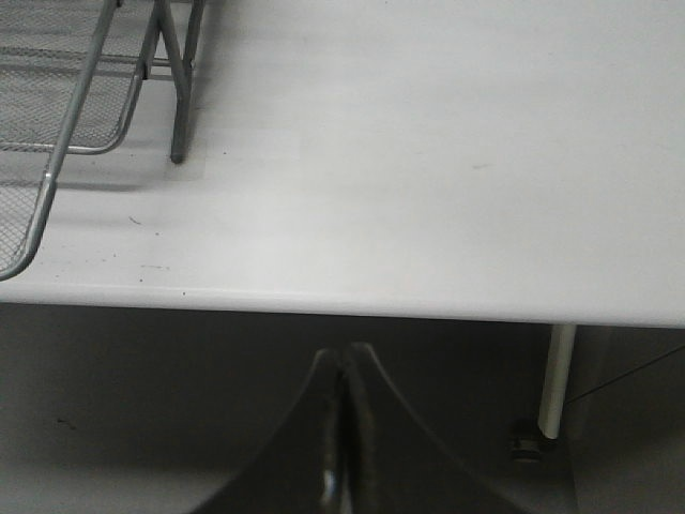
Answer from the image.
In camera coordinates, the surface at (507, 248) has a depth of 15.6 inches.
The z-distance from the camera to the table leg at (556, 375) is 28.6 inches.
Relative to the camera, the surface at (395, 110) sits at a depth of 17.8 inches.
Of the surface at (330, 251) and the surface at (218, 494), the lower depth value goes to the surface at (218, 494).
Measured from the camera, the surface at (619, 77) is 19.0 inches away.
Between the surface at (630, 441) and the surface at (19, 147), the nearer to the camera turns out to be the surface at (19, 147).
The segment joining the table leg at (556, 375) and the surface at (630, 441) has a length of 4.6 inches.
